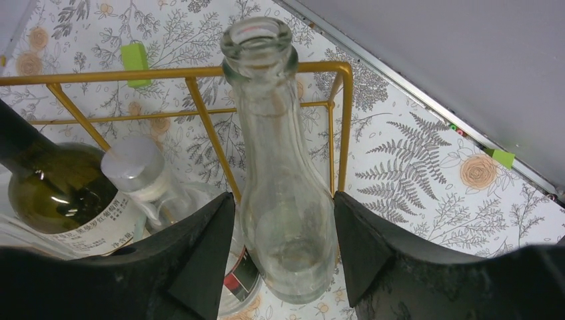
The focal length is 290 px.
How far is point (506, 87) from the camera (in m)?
0.290
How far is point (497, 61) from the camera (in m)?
0.274
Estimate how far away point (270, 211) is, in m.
0.199
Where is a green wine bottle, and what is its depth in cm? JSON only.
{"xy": [67, 201], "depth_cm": 20.6}
